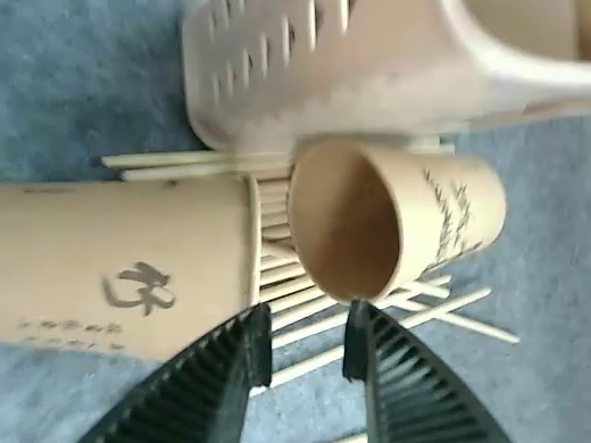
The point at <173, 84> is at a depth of 23.3 cm.
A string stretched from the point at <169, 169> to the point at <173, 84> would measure 3.9 cm.
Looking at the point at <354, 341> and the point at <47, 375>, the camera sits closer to the point at <354, 341>.
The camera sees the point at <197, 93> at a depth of 22.8 cm.
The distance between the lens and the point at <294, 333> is 27.4 cm.
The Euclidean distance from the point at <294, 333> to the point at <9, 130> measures 16.3 cm.
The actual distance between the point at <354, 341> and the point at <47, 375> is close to 15.8 cm.
